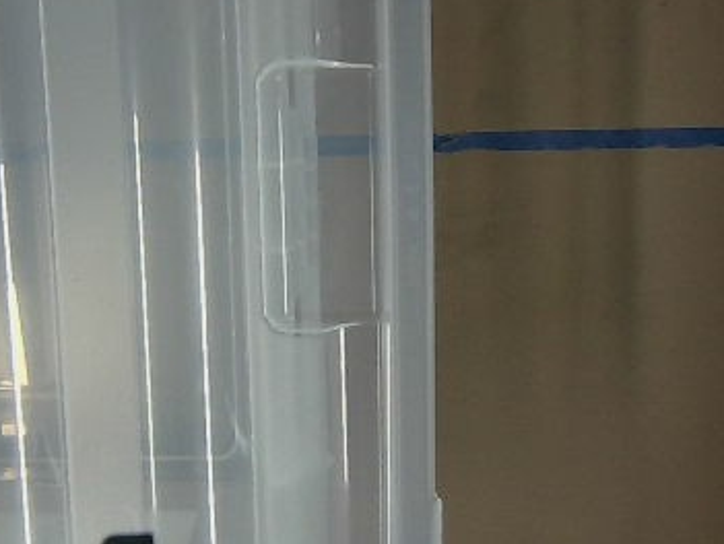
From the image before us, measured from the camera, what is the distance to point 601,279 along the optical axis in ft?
1.610

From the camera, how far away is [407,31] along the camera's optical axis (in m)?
0.276

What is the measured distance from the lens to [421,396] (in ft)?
1.045

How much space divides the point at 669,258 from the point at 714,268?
0.024 metres

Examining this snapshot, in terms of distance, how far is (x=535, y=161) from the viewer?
47.8cm

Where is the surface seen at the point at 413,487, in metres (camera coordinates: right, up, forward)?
(0.017, -0.073, 0.331)

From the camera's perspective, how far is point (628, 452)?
510mm

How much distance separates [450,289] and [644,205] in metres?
0.107

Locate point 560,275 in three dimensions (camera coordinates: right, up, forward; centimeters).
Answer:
(10.1, -0.1, 49.0)

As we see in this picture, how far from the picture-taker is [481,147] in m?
0.477

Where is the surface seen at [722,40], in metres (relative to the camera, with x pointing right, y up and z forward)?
(0.178, 0.114, 0.464)

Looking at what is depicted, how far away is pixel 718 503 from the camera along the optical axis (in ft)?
1.691

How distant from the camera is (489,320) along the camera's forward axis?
0.496m

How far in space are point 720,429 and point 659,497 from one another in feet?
0.159

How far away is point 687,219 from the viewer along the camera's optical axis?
0.483 metres

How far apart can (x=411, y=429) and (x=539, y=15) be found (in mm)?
238
